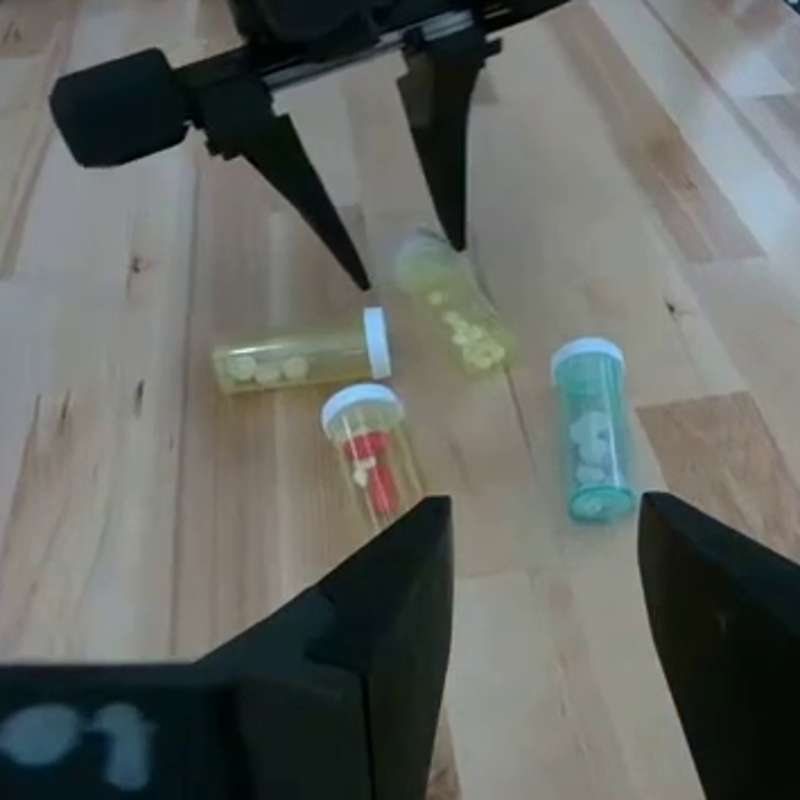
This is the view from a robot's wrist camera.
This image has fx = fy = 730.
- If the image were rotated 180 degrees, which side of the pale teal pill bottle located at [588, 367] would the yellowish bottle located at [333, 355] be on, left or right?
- Right
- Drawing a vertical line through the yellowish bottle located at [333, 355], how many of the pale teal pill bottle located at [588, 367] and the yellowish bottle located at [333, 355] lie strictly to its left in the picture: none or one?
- None
